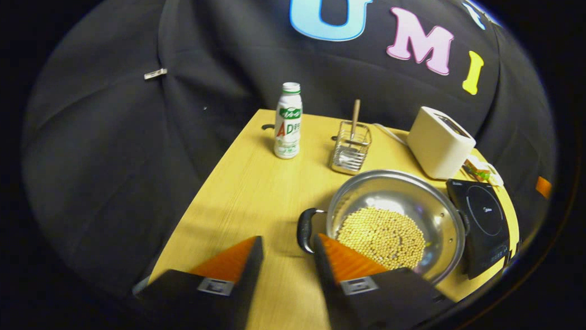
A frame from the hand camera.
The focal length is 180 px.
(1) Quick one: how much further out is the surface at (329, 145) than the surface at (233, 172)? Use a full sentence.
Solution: The depth of the surface at (329, 145) exceeds that of the surface at (233, 172) by 4.9 inches.
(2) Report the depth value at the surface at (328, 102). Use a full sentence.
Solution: The estimated depth of the surface at (328, 102) from the camera is 27.2 inches.
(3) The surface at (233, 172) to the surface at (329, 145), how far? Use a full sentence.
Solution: The direct distance between the surface at (233, 172) and the surface at (329, 145) works out to 11.2 inches.
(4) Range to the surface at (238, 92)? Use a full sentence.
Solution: From the viewpoint of this photo, the surface at (238, 92) is 25.5 inches away.
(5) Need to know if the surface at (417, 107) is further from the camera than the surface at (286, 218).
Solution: Yes
